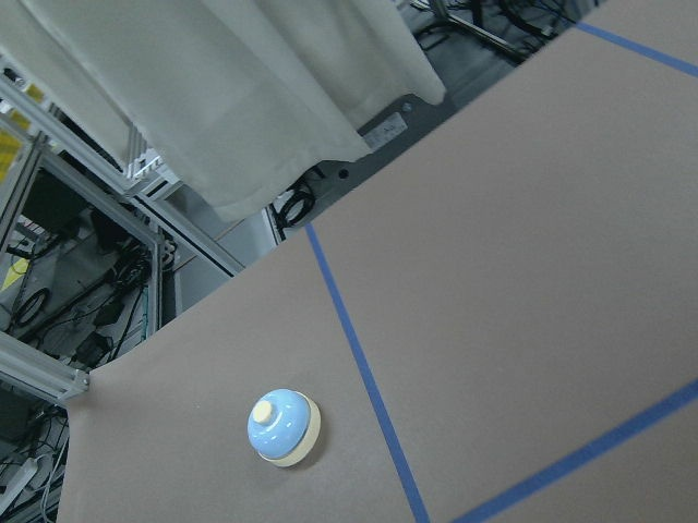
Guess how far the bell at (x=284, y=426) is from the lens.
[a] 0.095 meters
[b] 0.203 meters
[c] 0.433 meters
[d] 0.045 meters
c
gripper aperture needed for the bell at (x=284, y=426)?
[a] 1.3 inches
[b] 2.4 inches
b
